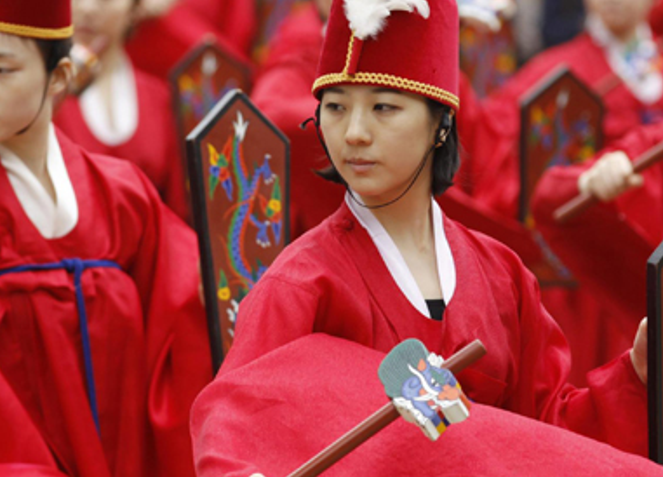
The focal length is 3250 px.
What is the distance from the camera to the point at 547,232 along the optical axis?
29.6 feet

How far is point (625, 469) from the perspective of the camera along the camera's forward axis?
5.34m

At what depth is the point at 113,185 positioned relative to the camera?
780 cm

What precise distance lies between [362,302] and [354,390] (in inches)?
12.6

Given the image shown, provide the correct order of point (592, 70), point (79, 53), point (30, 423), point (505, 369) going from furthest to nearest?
point (592, 70) → point (79, 53) → point (30, 423) → point (505, 369)

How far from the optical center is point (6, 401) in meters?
7.07

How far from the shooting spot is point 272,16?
17136 millimetres

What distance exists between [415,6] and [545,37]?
554 inches

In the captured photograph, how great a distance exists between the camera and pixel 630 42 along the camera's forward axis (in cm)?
1425

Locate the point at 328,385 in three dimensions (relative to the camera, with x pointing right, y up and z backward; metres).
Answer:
(-0.01, -0.25, -5.44)

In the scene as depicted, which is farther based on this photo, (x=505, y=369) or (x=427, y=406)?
(x=505, y=369)

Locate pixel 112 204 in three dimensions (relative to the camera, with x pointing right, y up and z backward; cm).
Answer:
(-52, 8, -773)

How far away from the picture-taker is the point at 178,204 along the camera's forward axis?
1155cm

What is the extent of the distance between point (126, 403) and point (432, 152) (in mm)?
1819

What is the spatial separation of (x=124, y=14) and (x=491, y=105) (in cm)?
179

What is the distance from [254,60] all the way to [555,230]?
305 inches

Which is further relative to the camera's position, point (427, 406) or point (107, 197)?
point (107, 197)

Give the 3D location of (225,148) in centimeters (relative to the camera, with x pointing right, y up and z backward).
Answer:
(-25, 21, -768)

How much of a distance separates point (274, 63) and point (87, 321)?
3623mm

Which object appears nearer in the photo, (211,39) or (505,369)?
(505,369)

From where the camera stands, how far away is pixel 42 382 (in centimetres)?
737

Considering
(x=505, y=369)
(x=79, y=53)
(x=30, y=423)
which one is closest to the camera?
(x=505, y=369)

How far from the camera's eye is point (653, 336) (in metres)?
5.98
